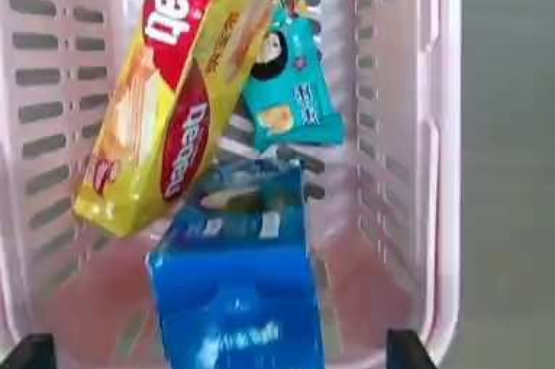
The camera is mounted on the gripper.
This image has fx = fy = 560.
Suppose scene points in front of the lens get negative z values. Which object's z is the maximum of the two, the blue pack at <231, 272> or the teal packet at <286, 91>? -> the blue pack
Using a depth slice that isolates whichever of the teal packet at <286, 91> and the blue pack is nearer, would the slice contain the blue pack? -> yes
